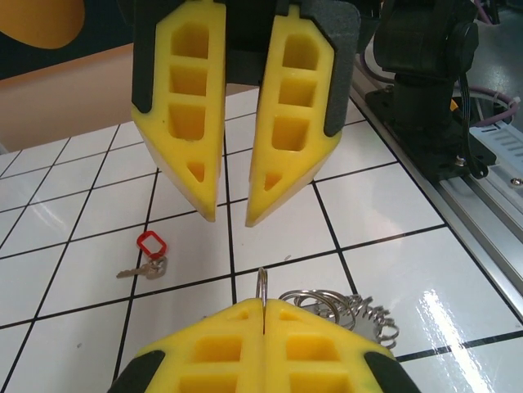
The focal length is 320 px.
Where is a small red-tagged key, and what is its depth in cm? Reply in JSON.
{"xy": [153, 255], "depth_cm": 33.5}
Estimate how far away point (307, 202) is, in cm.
34.7
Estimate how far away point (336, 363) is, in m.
0.06
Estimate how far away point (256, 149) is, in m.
0.10
